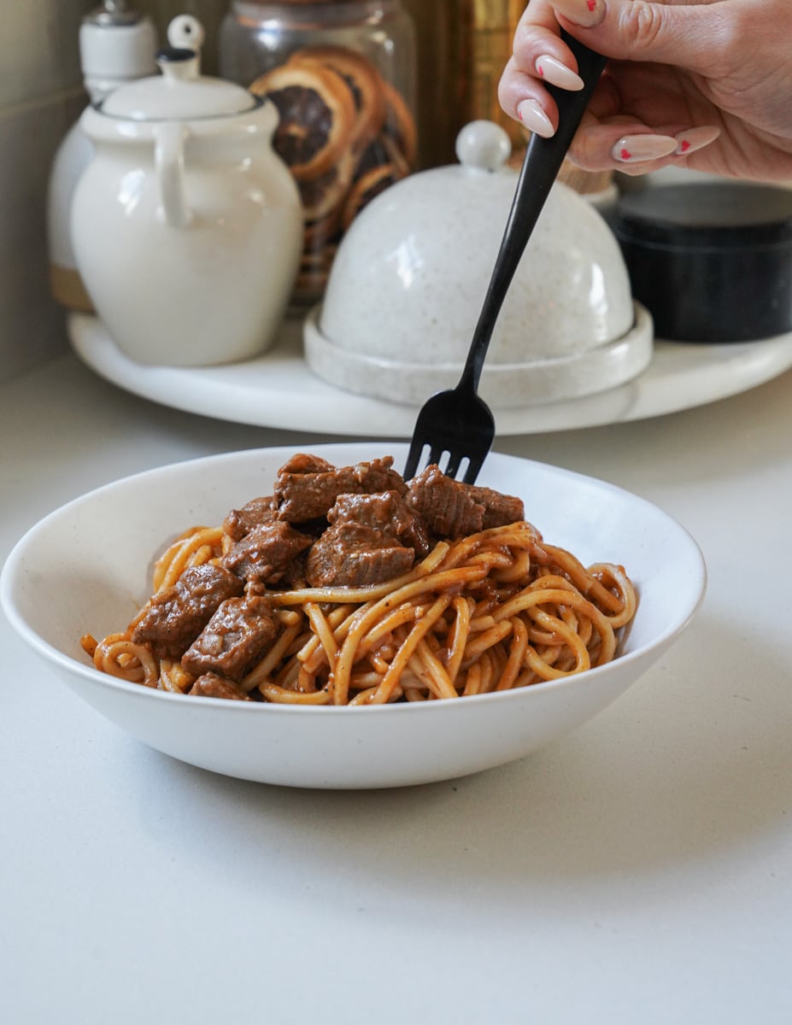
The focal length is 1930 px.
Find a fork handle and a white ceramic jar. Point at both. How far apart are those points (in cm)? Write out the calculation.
Fork handle: pixel (534, 198), depth ≈ 63.9 cm
White ceramic jar: pixel (188, 215), depth ≈ 80.6 cm
Gap in the image plane ≈ 13.4 cm
Depth gap = 80.6 − 63.9 = 16.7 cm
Total distance = √(gap in the image plane² + depth gap²) = √(13.4² + 16.7²) = 21.4 cm
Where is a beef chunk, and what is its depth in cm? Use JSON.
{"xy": [331, 485], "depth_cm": 62.1}
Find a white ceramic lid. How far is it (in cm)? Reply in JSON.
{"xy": [446, 285], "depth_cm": 77.7}
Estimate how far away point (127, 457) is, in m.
0.834
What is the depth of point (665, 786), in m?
0.583
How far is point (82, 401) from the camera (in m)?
0.910
